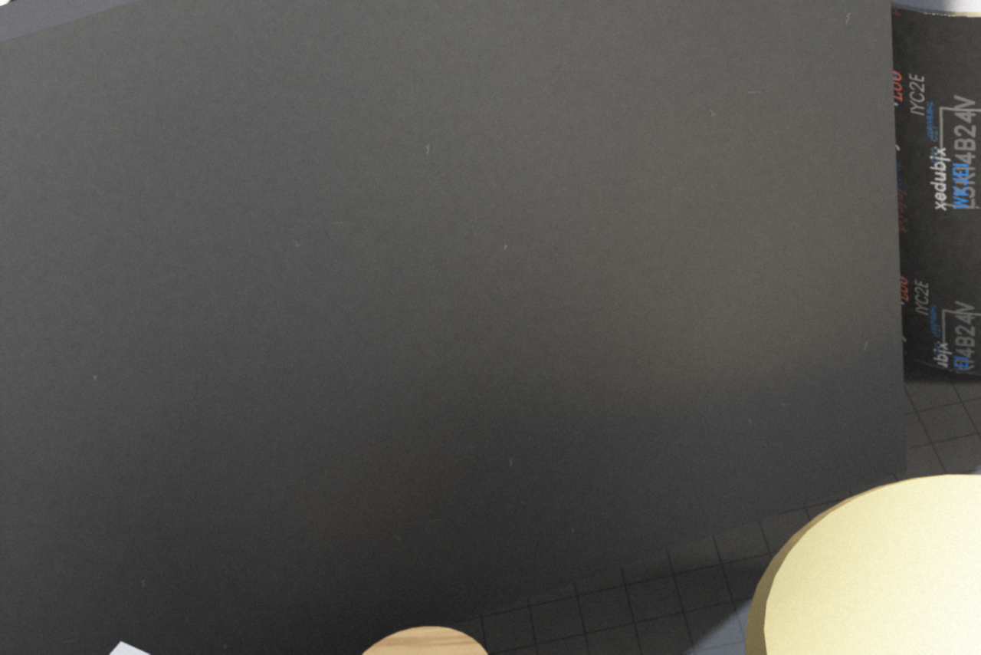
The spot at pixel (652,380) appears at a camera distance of 33.4 centimeters.
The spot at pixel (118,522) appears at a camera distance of 32.0 centimeters.
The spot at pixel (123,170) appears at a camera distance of 27.3 centimeters.
